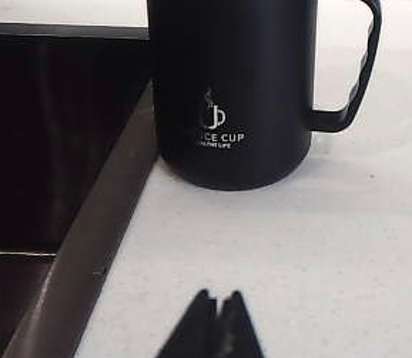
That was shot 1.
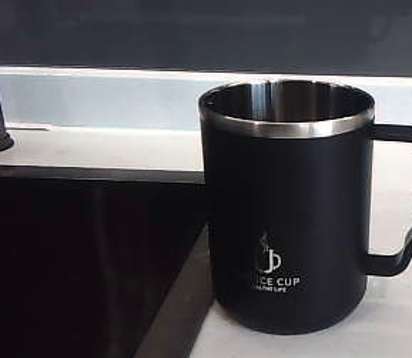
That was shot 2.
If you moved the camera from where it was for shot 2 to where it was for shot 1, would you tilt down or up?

Down.

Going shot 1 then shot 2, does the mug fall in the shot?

Yes.

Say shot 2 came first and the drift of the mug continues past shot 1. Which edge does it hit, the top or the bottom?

The top.

